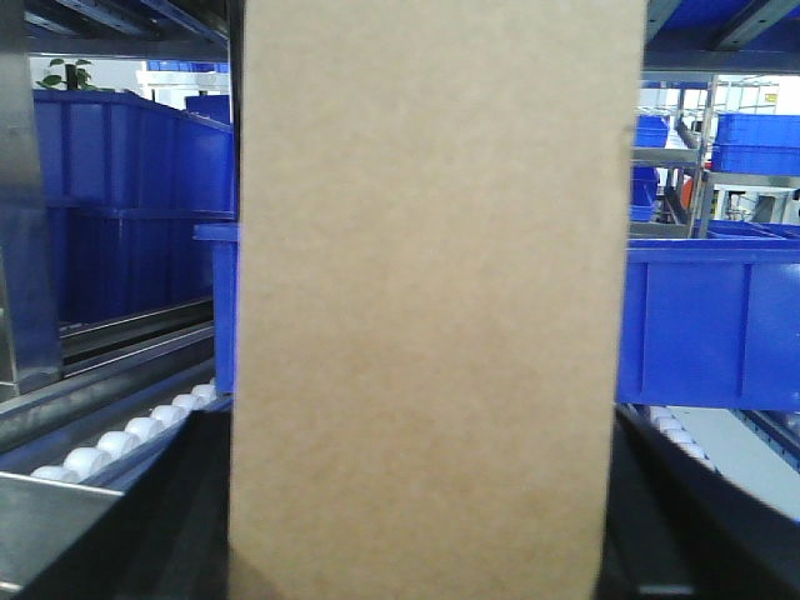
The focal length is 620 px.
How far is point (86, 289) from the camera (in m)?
0.852
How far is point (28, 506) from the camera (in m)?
0.405
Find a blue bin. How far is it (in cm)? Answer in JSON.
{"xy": [711, 313], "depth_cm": 65.7}
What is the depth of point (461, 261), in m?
0.078
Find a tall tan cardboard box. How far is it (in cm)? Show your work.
Position in the image: (431, 286)
Opposite edges: (239, 294), (620, 305)
Size in pixels = sqrt((620 - 239)^2 + (305 - 294)^2) = 381 px
Physical size: about 4.9 cm
Depth = focal length * physical size / size in pixels = 620 * 4.9 / 381 = 8.0 cm
